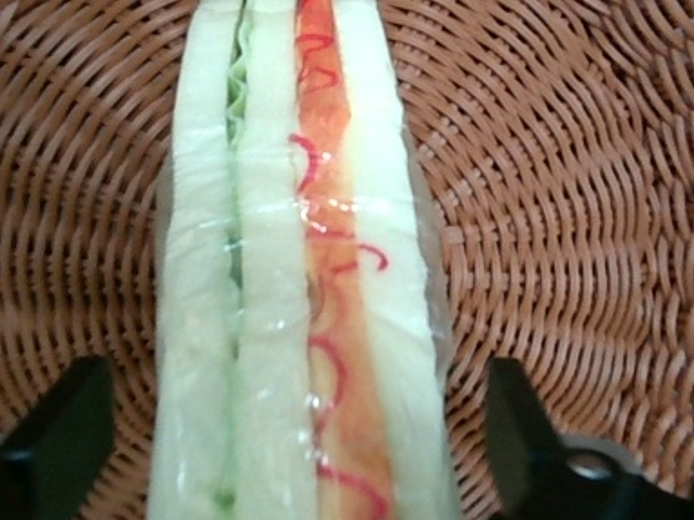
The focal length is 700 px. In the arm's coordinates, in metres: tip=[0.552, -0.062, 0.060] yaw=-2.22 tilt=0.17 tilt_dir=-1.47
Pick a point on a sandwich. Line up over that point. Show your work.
Sandwich: pixel (296, 308)
Spot straight below the gripper: (304, 381)
Error right in the image ≈ -0.003 m
Error up in the image ≈ 0.027 m
Image right, in the arm's axes = (cos(yaw), sin(yaw)) = (cos(-2.22), sin(-2.22)) = (-0.605, -0.797)
Image up, in the arm's axes = (-sin(yaw), cos(yaw)) = (0.797, -0.605)
Move = error right × image right + error up × image up = -0.003 × (-0.605, -0.797) + 0.027 × (0.797, -0.605) = (0.023, -0.014) m
Target = tip + move = (0.552, -0.062) + (0.023, -0.014) = (0.575, -0.076) m
Distance to move = √(0.023² + (-0.014)²) = 0.027 m
Lined up already (within 0.02 m)? 0.027 ≥ 0.02, so no
